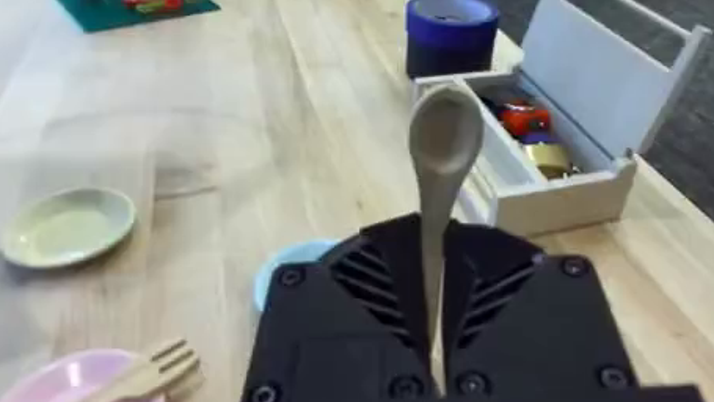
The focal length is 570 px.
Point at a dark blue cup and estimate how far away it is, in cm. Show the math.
Position in the image: (449, 35)
Endpoints: (407, 36), (496, 32)
Size in the image = sqrt((496 - 407)**2 + (36 - 32)**2) = 89 px
True size ~ 9.1 cm
Distance = focal length * true size / size in the image = 570 * 9.1 / 89 = 58.3 cm
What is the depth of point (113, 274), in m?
0.363
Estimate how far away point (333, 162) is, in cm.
47.9
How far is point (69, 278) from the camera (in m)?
0.357
